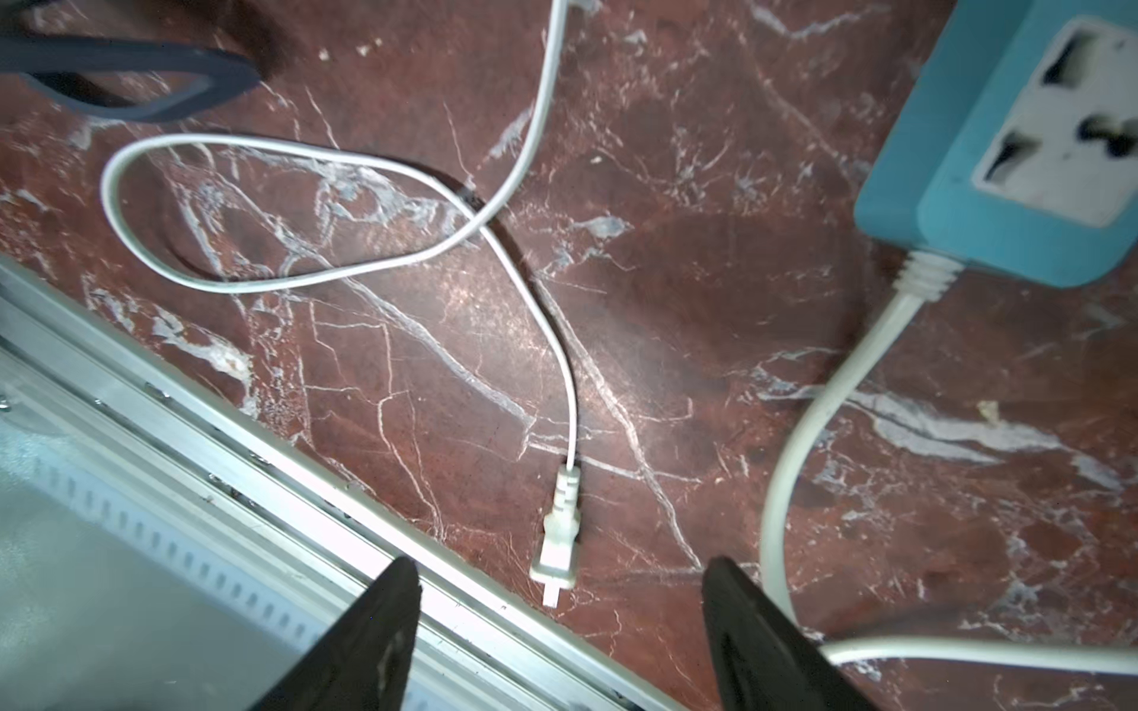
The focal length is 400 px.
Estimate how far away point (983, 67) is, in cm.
9.5
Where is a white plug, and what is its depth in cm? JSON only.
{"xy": [555, 564], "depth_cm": 16.9}
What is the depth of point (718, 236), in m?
0.140
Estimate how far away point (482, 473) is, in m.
0.190
